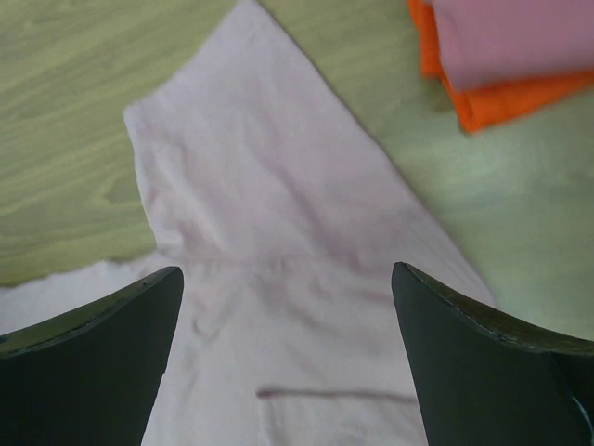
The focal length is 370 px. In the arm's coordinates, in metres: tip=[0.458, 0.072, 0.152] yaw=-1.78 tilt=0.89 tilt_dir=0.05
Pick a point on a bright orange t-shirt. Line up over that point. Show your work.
Bright orange t-shirt: pixel (492, 102)
Where the gripper would land: (343, 248)
Gap right in the image: about 0.093 m
Gap up in the image: about 0.086 m
Image right, in the arm's axes = (cos(yaw), sin(yaw)) = (cos(-1.78), sin(-1.78)) = (-0.208, -0.978)
Image up, in the arm's axes = (-sin(yaw), cos(yaw)) = (0.978, -0.208)
Move = gap right * image right + gap up * image up = 0.093 * (-0.208, -0.978) + 0.086 * (0.978, -0.208) = (0.065, -0.109) m
Goal = tip + move = (0.458, 0.072) + (0.065, -0.109) = (0.523, -0.037) m
Distance to move = sqrt(0.065^2 + (-0.109)^2) = 0.127 m
Lined up already (within 0.02 m)? 0.127 >= 0.02, so no
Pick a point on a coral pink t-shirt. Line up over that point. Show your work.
Coral pink t-shirt: pixel (520, 37)
Where the gripper would land: (343, 248)
Gap right in the image: about 0.094 m
Gap up in the image: about 0.098 m
Image right, in the arm's axes = (cos(yaw), sin(yaw)) = (cos(-1.78), sin(-1.78)) = (-0.208, -0.978)
Image up, in the arm's axes = (-sin(yaw), cos(yaw)) = (0.978, -0.208)
Move = gap right * image right + gap up * image up = 0.094 * (-0.208, -0.978) + 0.098 * (0.978, -0.208) = (0.076, -0.112) m
Goal = tip + move = (0.458, 0.072) + (0.076, -0.112) = (0.534, -0.040) m
Distance to move = sqrt(0.076^2 + (-0.112)^2) = 0.135 m
Lined up already (within 0.02 m)? 0.135 >= 0.02, so no
